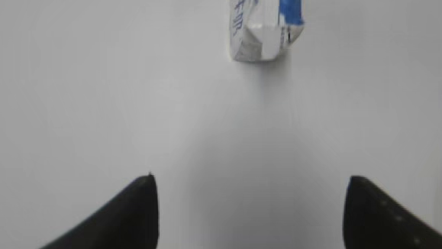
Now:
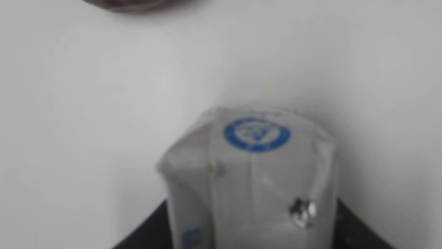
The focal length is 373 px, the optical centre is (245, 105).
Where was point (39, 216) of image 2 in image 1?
[147, 38]
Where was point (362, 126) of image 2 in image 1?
[326, 1]
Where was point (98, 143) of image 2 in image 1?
[183, 1]
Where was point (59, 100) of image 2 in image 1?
out of view
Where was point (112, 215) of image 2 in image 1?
[188, 39]
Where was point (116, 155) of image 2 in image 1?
[192, 8]
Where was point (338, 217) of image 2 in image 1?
on the gripper
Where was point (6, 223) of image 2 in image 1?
[128, 40]
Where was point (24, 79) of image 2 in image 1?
out of view
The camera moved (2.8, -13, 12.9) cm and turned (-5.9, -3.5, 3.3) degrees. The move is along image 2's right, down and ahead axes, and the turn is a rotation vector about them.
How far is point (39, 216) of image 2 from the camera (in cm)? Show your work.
Same point in image 1: (147, 38)
Lens distortion: small
Without the rotation = (147, 38) rotated by (5.9, 3.5, -3.3) degrees = (164, 4)
Shift in y = 4 - 216 = -212 px
Pixels from centre = 4 - 105 = -101 px
Depth = (focal length * move down - pixels from centre * move ahead) / shift = (373 * (-13) - (-101) * 12.9) / (-212) = (-4849 - (-1302.9)) / (-212) = -3546.1 / (-212) = 16.7 cm
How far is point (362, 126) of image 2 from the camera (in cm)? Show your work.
Same point in image 1: (326, 1)
Lens distortion: small
Without the rotation = (326, 1) rotated by (5.9, 3.5, -3.3) degrees = (346, -49)
Shift in y = -49 - 126 = -175 px
Pixels from centre = -49 - 105 = -154 px
Depth = (focal length * move down - pixels from centre * move ahead) / shift = (373 * (-13) - (-154) * 12.9) / (-175) = (-4849 - (-1986.6)) / (-175) = -2862.4 / (-175) = 16.4 cm
